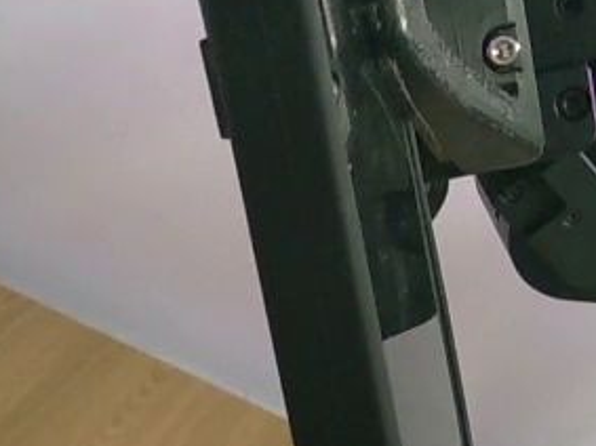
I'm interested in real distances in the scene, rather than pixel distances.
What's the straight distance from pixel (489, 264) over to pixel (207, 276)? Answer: As the crow flies, pixel (489, 264) to pixel (207, 276) is 268 millimeters.
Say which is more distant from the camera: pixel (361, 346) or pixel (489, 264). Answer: Comparing pixel (489, 264) and pixel (361, 346), the more distant object is pixel (489, 264).
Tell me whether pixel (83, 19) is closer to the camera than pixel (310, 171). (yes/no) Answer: No
